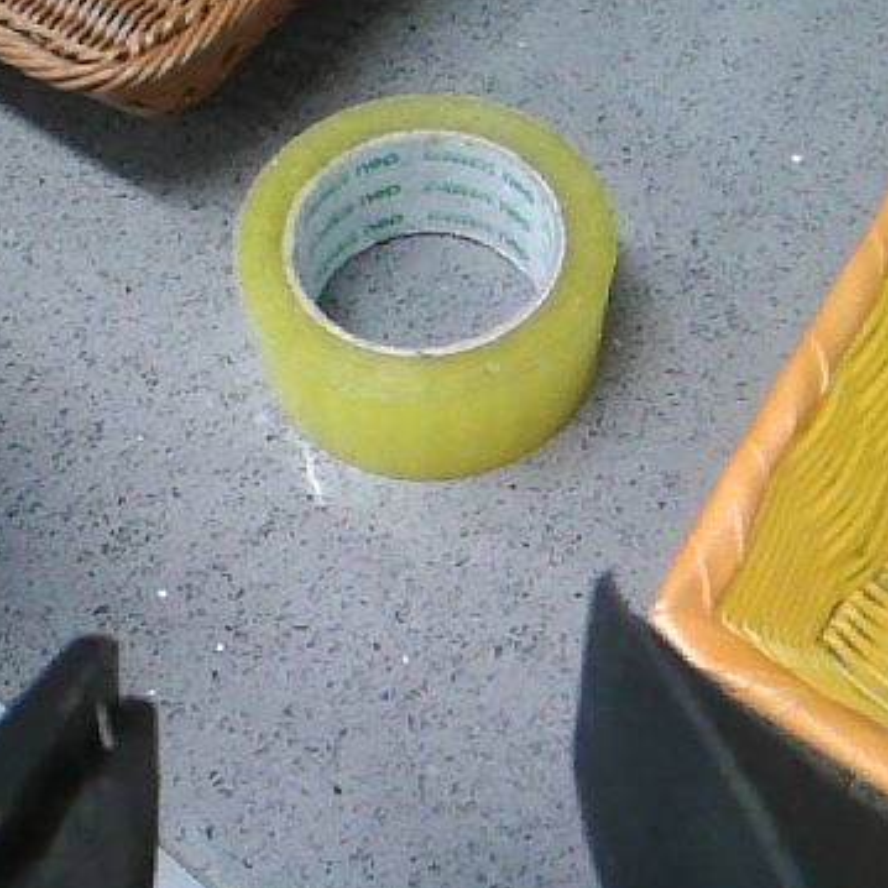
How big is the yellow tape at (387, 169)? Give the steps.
Physical size ≈ 11.8 cm
Edge pixels: (427, 97), (427, 476)
Apparent size = 476 − 97 = 379 px
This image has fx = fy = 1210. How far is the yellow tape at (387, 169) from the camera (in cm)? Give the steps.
Depth = focal length × physical size ÷ apparent size = 1210 × 11.8 ÷ 379 = 37.7 cm
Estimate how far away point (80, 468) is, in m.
0.378
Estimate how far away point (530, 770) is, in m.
0.319
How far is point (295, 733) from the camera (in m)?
0.330
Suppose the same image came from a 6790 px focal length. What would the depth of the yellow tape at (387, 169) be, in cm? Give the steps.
Depth = focal length × physical size ÷ apparent size = 6790 × 11.8 ÷ 379 = 211.4 cm
